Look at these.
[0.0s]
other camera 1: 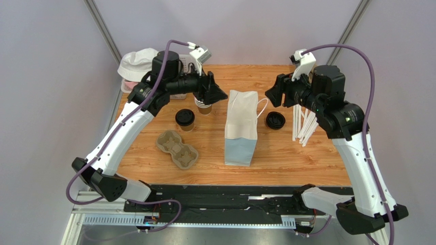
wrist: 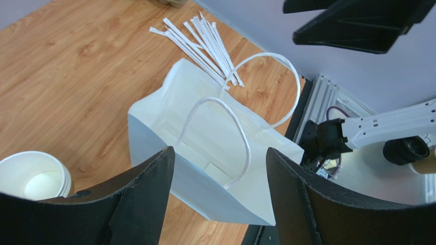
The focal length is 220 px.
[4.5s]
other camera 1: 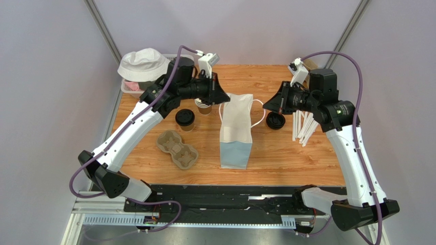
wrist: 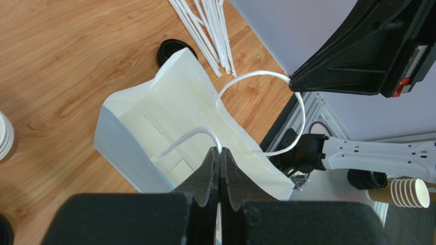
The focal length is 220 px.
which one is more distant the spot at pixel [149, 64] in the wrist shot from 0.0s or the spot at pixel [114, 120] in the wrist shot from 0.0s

the spot at pixel [149, 64] in the wrist shot from 0.0s

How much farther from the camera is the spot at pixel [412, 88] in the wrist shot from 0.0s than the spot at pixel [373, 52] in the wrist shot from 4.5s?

19.8in

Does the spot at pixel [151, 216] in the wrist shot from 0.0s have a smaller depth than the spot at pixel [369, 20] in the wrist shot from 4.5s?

yes

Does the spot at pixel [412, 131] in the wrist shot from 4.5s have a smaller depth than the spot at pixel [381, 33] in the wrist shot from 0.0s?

no

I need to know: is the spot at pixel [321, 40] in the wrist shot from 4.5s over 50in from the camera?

no

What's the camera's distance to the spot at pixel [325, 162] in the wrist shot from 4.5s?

19.5in

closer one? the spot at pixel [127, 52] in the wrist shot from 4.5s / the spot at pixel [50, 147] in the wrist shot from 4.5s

the spot at pixel [50, 147] in the wrist shot from 4.5s

